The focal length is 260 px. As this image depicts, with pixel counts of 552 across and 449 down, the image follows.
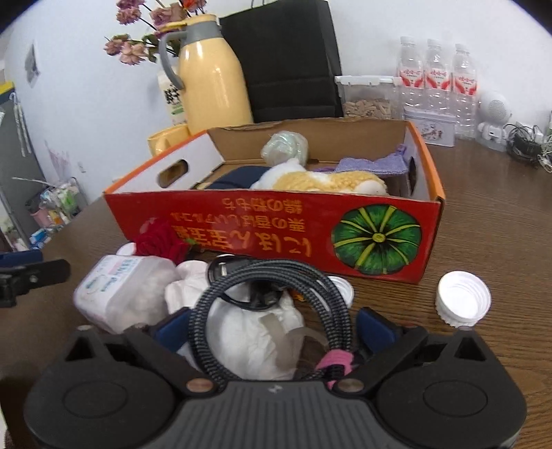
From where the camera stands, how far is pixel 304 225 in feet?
0.552

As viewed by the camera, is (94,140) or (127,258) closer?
(127,258)

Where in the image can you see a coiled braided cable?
(276, 276)

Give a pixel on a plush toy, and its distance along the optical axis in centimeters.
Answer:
(321, 181), 18.8 centimeters

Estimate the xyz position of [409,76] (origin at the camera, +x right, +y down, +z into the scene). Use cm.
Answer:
(27.4, -35.6, 38.9)

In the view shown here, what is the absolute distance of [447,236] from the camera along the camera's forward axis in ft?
0.659

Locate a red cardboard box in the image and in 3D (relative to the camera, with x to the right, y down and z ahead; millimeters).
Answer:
[242, 221], at (-25, -20, 186)

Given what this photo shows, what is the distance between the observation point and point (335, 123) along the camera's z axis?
31.6 cm

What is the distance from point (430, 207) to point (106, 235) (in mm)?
385

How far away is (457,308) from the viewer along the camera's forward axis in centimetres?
12.7

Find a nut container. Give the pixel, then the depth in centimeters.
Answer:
(366,100), 40.3 centimeters

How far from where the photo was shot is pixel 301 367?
0.127 metres

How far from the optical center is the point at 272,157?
0.313m

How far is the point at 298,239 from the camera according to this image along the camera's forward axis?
179 mm

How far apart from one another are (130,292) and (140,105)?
96.4 cm

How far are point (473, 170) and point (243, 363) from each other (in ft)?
1.352

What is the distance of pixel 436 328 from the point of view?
13.6 centimetres

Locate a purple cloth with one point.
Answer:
(373, 164)

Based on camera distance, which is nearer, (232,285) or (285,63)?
(232,285)

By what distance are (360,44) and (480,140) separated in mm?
345

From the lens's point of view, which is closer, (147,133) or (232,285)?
(232,285)

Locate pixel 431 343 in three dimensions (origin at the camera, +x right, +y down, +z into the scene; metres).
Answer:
(0.054, 0.033, 0.074)
